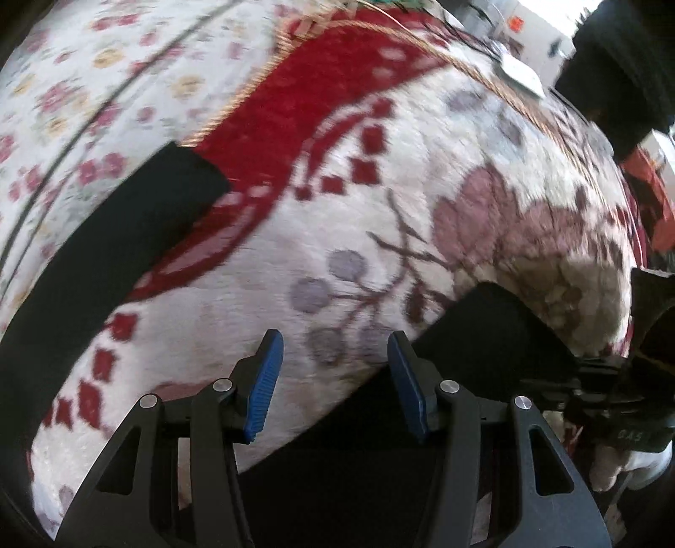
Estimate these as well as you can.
Input: Who's farther from the camera here, the point at (358, 150) or the point at (311, 417)?
Output: Between the point at (358, 150) and the point at (311, 417), the greater distance from the camera belongs to the point at (358, 150).
Input: Who's farther from the camera here, the point at (195, 308) or the point at (342, 229)?
Output: Between the point at (195, 308) and the point at (342, 229), the greater distance from the camera belongs to the point at (342, 229).
Input: What's the distance to the point at (520, 308) from the camera position, in centimetres?
Output: The camera is separated from the point at (520, 308) by 14.0 centimeters.
